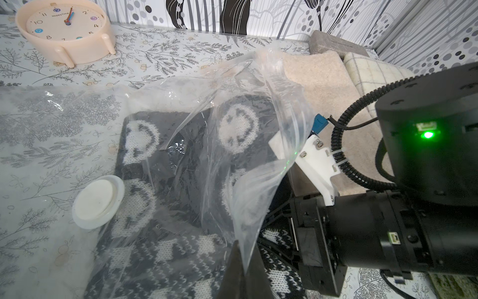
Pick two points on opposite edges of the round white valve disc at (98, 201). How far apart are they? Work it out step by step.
Physical size ≈ 4.7 cm
Edges: (84, 187), (113, 216)
Size in the image = √((113 - 84)² + (216 - 187)²) = 41 px
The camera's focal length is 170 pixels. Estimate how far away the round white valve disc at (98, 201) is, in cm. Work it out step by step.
Depth = focal length × physical size / size in the image = 170 × 4.7 / 41 = 19.5 cm
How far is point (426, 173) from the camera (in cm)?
9.5
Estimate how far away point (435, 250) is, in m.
0.107
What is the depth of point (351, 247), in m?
0.136
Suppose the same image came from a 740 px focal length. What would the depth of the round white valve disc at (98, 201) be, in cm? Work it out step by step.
Depth = focal length × physical size / size in the image = 740 × 4.7 / 41 = 84.8 cm
